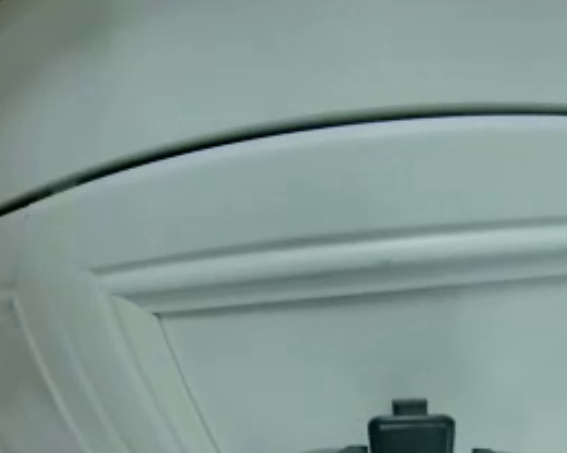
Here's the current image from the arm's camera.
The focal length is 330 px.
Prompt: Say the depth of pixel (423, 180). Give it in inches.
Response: 4.3 inches

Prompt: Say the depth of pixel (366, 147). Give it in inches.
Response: 4.8 inches

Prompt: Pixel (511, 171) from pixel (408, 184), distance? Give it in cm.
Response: 3.7 centimetres

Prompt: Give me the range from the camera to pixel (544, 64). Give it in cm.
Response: 8.3 centimetres

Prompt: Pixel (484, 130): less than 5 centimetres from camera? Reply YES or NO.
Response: NO

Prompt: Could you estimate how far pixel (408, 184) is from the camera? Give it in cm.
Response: 11.2 centimetres

